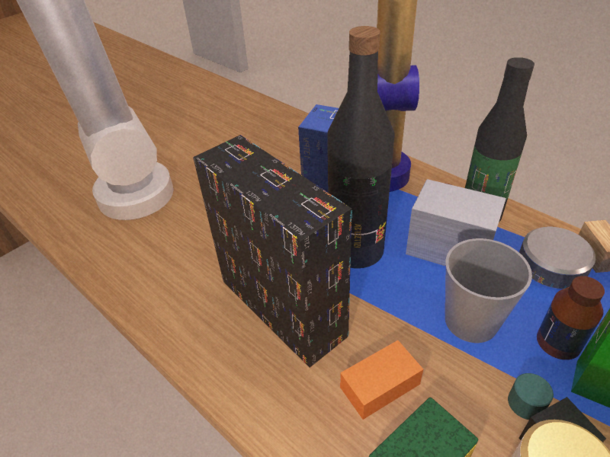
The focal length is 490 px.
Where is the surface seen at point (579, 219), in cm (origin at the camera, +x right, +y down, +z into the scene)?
(99.0, -3.2, 176.3)

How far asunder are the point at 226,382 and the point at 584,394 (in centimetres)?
37.7

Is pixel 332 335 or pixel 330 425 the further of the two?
pixel 332 335

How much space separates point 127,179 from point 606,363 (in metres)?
0.63

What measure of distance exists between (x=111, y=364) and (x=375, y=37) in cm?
127.1

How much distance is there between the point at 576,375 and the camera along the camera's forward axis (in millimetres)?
517

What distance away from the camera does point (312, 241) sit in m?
0.42

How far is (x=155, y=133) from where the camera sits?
3.046ft

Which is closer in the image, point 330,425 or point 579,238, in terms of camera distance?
point 330,425

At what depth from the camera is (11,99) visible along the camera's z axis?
1.06 meters

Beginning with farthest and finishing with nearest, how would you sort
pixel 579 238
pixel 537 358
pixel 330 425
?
pixel 579 238 > pixel 537 358 > pixel 330 425

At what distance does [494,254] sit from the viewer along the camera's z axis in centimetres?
55.3

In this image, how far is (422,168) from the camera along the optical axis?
0.81 metres

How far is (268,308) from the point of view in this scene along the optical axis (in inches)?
21.94

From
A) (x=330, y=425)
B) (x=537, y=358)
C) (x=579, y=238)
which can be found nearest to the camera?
(x=330, y=425)

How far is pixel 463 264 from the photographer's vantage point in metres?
0.57

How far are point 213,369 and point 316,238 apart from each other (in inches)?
8.97

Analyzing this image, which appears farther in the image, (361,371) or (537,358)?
(537,358)

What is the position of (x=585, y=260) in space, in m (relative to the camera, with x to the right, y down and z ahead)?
(0.344, 0.039, 0.600)

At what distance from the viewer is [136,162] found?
0.70 meters

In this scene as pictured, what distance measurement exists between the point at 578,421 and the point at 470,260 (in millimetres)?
192

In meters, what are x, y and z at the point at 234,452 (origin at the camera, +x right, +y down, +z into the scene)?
(-0.175, 0.557, 1.211)

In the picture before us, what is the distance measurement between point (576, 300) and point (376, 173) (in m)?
0.24
